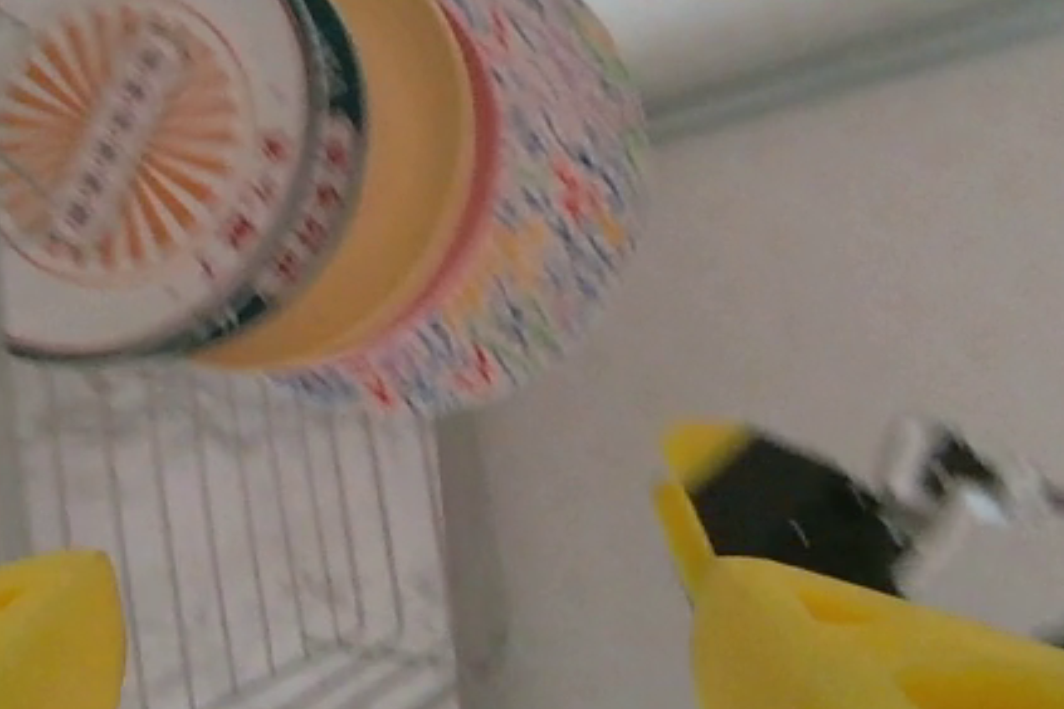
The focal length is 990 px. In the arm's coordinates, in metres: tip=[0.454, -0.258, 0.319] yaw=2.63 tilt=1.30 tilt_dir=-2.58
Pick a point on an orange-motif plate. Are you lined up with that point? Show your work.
Orange-motif plate: at (111, 131)
Where the gripper would land if lowered vertically: left of the picture
Error right in the picture ~ 0.114 m
Error up in the picture ~ 0.208 m
Picture right, in the arm's axes = (cos(yaw), sin(yaw)) = (cos(2.63), sin(2.63)) = (-0.872, 0.490)
Picture up, in the arm's axes = (-sin(yaw), cos(yaw)) = (-0.490, -0.872)
Move = error right * picture right + error up * picture up = 0.114 * (-0.872, 0.490) + 0.208 * (-0.490, -0.872) = (-0.201, -0.126) m
New position = tip + move = (0.454, -0.258) + (-0.201, -0.126) = (0.253, -0.384) m
Distance to move = sqrt((-0.201)**2 + (-0.126)**2) = 0.237 m
Lined up (within 0.02 m)? 0.237 >= 0.02, so no
